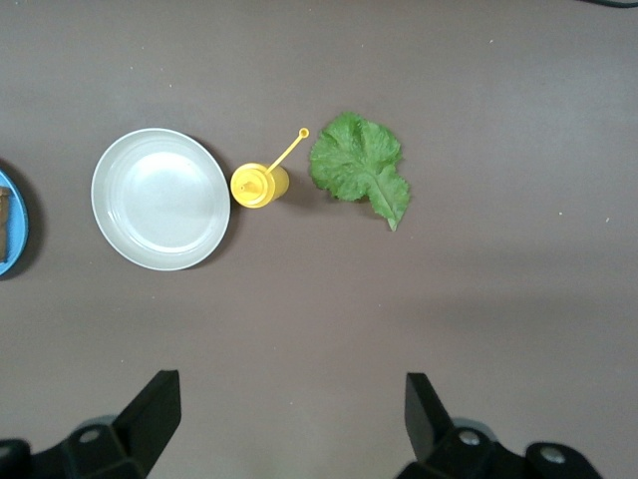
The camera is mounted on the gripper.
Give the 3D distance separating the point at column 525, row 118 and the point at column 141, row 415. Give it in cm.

55.3 cm.

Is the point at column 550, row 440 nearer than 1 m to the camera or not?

Yes.

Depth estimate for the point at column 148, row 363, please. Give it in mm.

614 mm.

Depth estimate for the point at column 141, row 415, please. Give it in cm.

11.7 cm.

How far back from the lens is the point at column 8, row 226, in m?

0.568 m.

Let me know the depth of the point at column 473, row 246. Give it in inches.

21.4 in.

